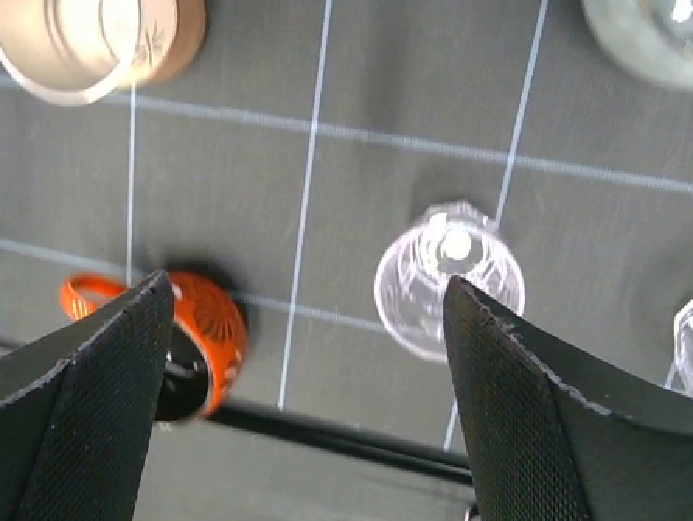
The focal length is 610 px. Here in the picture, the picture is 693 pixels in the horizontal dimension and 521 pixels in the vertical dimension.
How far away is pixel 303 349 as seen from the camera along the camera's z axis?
373 mm

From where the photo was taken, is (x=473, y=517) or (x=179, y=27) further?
(x=473, y=517)

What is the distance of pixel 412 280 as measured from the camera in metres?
0.32

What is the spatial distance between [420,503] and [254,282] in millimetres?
171

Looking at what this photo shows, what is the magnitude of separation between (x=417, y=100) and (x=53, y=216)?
24.1 cm

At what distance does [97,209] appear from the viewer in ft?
1.22

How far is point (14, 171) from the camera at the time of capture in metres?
0.37

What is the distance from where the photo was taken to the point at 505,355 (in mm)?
103

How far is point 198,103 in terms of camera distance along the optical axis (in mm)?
334

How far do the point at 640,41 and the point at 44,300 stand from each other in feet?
1.24

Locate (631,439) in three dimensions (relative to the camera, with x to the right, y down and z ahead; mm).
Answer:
(29, 18, 64)

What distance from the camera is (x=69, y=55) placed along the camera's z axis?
0.30 metres

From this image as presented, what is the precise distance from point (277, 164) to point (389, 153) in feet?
0.21

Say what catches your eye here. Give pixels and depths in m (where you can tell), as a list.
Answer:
- clear cup (417, 286)
- steel cup (81, 6): 0.304 m
- orange cup (184, 341)

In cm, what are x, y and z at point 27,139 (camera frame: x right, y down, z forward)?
(-19.9, -7.5, 36.5)

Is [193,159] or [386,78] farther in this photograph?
[193,159]

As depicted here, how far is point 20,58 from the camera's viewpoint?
266 mm

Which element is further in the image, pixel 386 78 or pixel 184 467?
pixel 184 467
